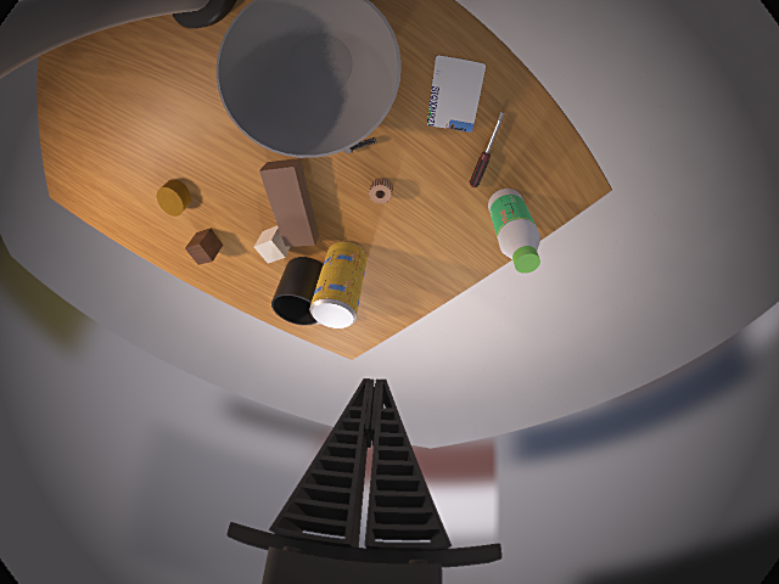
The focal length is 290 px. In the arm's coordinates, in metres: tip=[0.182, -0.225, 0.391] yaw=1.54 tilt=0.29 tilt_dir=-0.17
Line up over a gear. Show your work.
Gear: pixel (379, 195)
Spot straight below the gripper: (404, 137)
Error right in the picture ~ -0.031 m
Error up in the picture ~ -0.076 m
Picture right, in the arm's axes = (cos(yaw), sin(yaw)) = (cos(1.54), sin(1.54)) = (0.031, 1.000)
Picture up, in the arm's axes = (-sin(yaw), cos(yaw)) = (-1.000, 0.031)
Move = error right * picture right + error up * picture up = -0.031 * (0.031, 1.000) + (-0.076) * (-1.000, 0.031) = (0.075, -0.033) m
Goal = tip + move = (0.182, -0.225) + (0.075, -0.033) = (0.257, -0.258) m
Length of the move = sqrt(0.075**2 + (-0.033)**2) = 0.082 m
Already lined up (within 0.02 m)? 0.082 >= 0.02, so no
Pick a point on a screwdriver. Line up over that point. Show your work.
Screwdriver: pixel (485, 157)
Spot straight below the gripper: (404, 137)
Error right in the picture ~ 0.097 m
Error up in the picture ~ -0.014 m
Picture right, in the arm's axes = (cos(yaw), sin(yaw)) = (cos(1.54), sin(1.54)) = (0.031, 1.000)
Picture up, in the arm's axes = (-sin(yaw), cos(yaw)) = (-1.000, 0.031)
Move = error right * picture right + error up * picture up = 0.097 * (0.031, 1.000) + (-0.014) * (-1.000, 0.031) = (0.017, 0.097) m
Goal = tip + move = (0.182, -0.225) + (0.017, 0.097) = (0.199, -0.128) m
Length of the move = sqrt(0.017**2 + 0.097**2) = 0.098 m
Already lined up (within 0.02 m)? 0.098 >= 0.02, so no
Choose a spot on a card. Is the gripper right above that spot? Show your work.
Card: pixel (455, 93)
Spot straight below the gripper: (404, 137)
Error right in the picture ~ 0.057 m
Error up in the picture ~ 0.060 m
Picture right, in the arm's axes = (cos(yaw), sin(yaw)) = (cos(1.54), sin(1.54)) = (0.031, 1.000)
Picture up, in the arm's axes = (-sin(yaw), cos(yaw)) = (-1.000, 0.031)
Move = error right * picture right + error up * picture up = 0.057 * (0.031, 1.000) + 0.060 * (-1.000, 0.031) = (-0.058, 0.059) m
Goal = tip + move = (0.182, -0.225) + (-0.058, 0.059) = (0.124, -0.166) m
Length of the move = sqrt((-0.058)**2 + 0.059**2) = 0.083 m
Lined up (within 0.02 m)? 0.083 >= 0.02, so no
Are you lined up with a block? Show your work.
Block: pixel (290, 201)
Spot straight below the gripper: (404, 137)
Error right in the picture ~ -0.150 m
Error up in the picture ~ -0.076 m
Picture right, in the arm's axes = (cos(yaw), sin(yaw)) = (cos(1.54), sin(1.54)) = (0.031, 1.000)
Picture up, in the arm's axes = (-sin(yaw), cos(yaw)) = (-1.000, 0.031)
Move = error right * picture right + error up * picture up = -0.150 * (0.031, 1.000) + (-0.076) * (-1.000, 0.031) = (0.071, -0.152) m
Goal = tip + move = (0.182, -0.225) + (0.071, -0.152) = (0.253, -0.377) m
Length of the move = sqrt(0.071**2 + (-0.152)**2) = 0.168 m
Lined up (within 0.02 m)? 0.168 >= 0.02, so no
